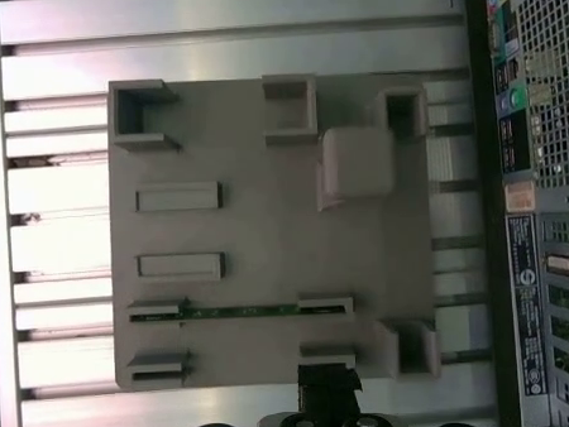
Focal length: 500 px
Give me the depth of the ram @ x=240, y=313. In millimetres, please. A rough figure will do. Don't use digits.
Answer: Three hundred thirty-five millimetres
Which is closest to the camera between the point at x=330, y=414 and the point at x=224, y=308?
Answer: The point at x=330, y=414
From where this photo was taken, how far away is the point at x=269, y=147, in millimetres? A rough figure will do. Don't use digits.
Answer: Three hundred thirty-eight millimetres
